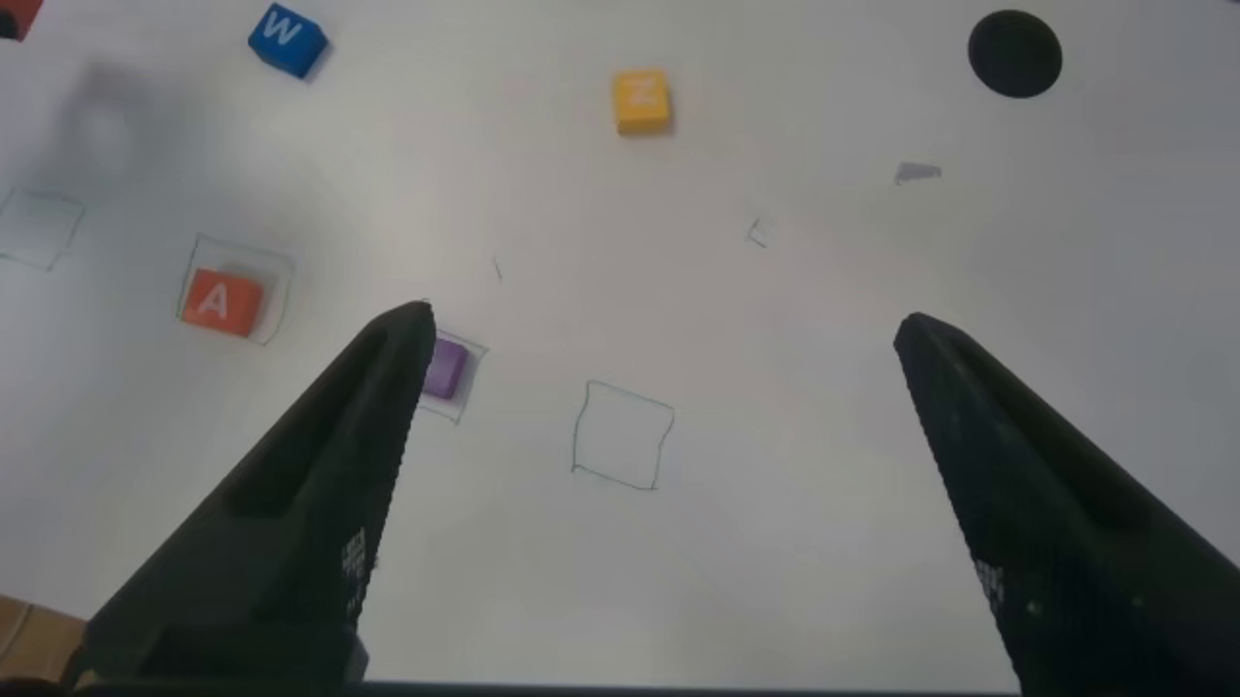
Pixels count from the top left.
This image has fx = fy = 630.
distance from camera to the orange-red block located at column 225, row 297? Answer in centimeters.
I'd estimate 32.8 cm.

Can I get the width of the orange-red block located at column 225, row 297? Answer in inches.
Close to 1.4 in.

